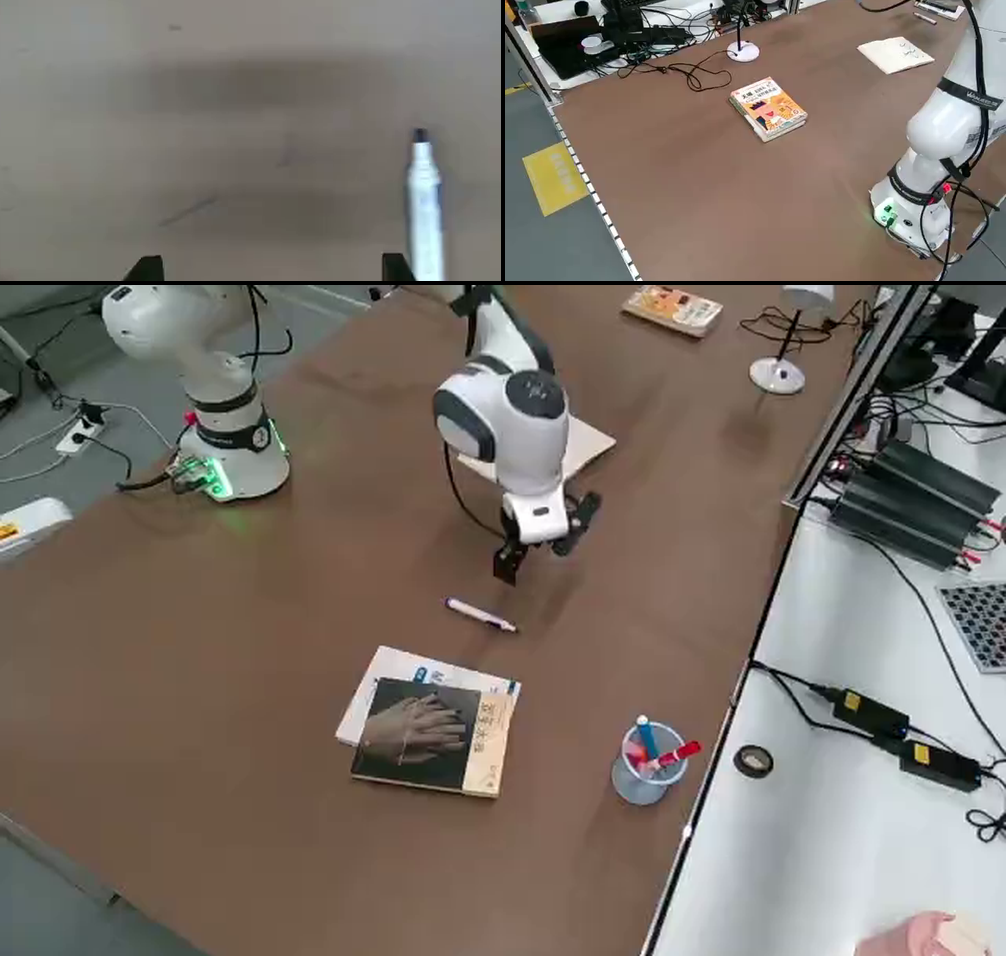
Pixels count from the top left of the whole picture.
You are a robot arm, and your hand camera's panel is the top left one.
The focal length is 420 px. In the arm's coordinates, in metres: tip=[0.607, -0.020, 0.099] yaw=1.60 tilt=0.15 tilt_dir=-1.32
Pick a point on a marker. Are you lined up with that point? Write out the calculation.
Marker: at (425, 200)
Going straight down, the gripper lands at: (309, 182)
Error right in the image ≈ 0.066 m
Error up in the image ≈ -0.006 m
Image right, in the arm's axes = (cos(yaw), sin(yaw)) = (cos(1.60), sin(1.60)) = (-0.029, 1.000)
Image up, in the arm's axes = (-sin(yaw), cos(yaw)) = (-1.000, -0.029)
Move = error right * image right + error up * image up = 0.066 * (-0.029, 1.000) + (-0.006) * (-1.000, -0.029) = (0.004, 0.066) m
New position = tip + move = (0.607, -0.020) + (0.004, 0.066) = (0.611, 0.046) m
Distance to move = sqrt(0.004^2 + 0.066^2) = 0.066 m
Lined up (within 0.02 m)? 0.066 >= 0.02, so no
